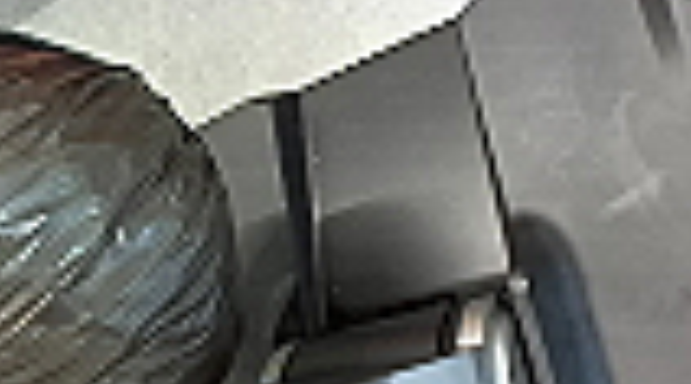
What's the range from the camera to the surface at (81, 244)?
Options: 87.2cm | 48.6cm | 27.1cm
27.1cm
Estimate the true distance between the surface at (270, 302) and the surface at (596, 35).
Options: 33.4cm | 4.0cm | 16.5cm | 8.1cm
33.4cm
Work out how far the plate at (661, 165) is from the surface at (81, 244).
Options: 60.3cm | 33.9cm
33.9cm
distance from camera to the plate at (661, 165)?
Options: 20.1cm | 36.9cm
36.9cm
Check if the surface at (316, 218) is closer to camera than the surface at (661, 289).
Options: No | Yes
No
Relative to the camera, is the surface at (277, 133) nearer than the surface at (596, 35)?
Options: No | Yes
No
I want to know how far the surface at (283, 328) is from the camera.
Options: 26.4cm | 50.2cm
50.2cm
